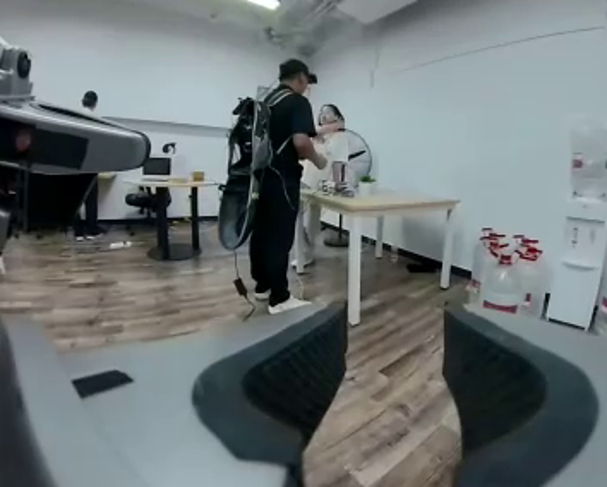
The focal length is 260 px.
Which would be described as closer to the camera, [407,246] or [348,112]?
[407,246]

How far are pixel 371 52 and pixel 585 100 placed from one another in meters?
2.627

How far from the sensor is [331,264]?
102.88 inches

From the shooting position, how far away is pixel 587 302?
0.997 m

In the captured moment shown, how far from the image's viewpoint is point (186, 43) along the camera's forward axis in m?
3.219

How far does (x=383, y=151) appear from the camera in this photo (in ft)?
8.916

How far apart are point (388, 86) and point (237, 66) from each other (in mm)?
2512

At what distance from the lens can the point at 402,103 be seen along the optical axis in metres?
2.364

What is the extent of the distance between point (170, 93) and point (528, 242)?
458.9 centimetres

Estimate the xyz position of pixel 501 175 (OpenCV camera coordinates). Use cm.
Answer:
(150.7, -47.1, 156.3)

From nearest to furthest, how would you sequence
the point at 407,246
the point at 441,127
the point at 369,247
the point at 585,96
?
1. the point at 585,96
2. the point at 441,127
3. the point at 407,246
4. the point at 369,247

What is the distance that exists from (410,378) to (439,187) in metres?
1.691

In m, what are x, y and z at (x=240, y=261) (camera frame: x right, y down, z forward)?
(-0.609, 0.180, 2.701)

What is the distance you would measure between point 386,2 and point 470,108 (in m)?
1.549

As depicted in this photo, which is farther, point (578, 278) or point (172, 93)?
point (172, 93)

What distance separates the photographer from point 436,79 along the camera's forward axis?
1921 millimetres

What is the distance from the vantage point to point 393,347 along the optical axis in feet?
4.494

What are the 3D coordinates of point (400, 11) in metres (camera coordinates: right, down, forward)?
(0.960, -2.736, 2.145)

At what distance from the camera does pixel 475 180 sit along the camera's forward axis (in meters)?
1.775

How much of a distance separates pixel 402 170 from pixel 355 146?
0.676 meters

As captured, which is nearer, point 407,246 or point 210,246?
point 407,246

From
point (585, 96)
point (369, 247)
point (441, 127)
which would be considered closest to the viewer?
point (585, 96)

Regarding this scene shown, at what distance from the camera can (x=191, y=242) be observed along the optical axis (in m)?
3.187
